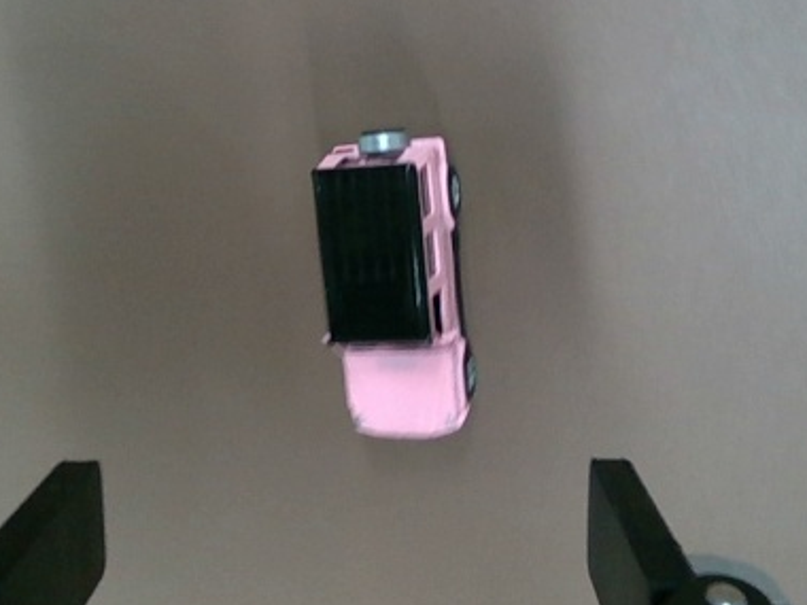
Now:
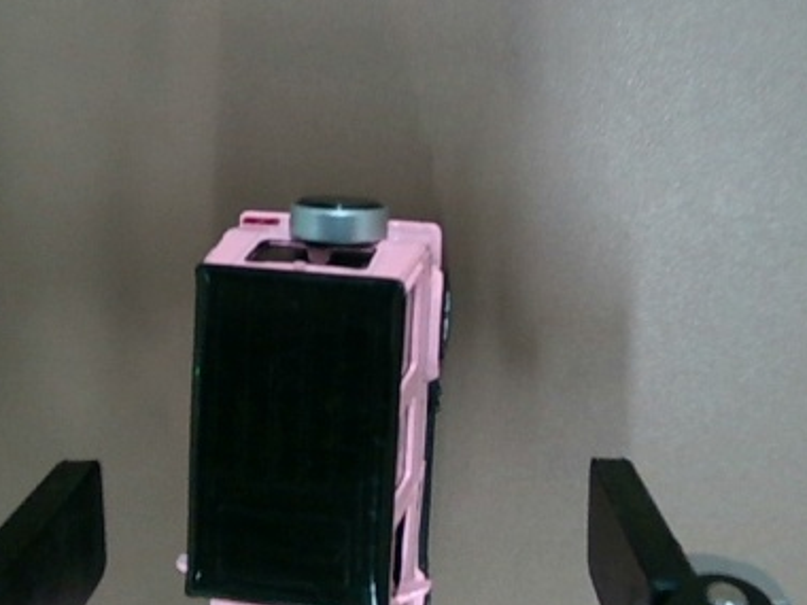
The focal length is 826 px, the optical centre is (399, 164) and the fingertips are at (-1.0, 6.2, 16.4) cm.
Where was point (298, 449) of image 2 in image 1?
[374, 252]
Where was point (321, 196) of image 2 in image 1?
[374, 129]
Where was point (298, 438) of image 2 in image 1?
[373, 246]
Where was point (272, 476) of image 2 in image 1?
[362, 273]
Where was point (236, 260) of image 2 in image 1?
[331, 166]
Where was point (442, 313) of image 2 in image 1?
[450, 186]
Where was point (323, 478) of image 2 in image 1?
[388, 271]
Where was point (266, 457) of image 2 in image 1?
[359, 258]
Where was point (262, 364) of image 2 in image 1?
[350, 212]
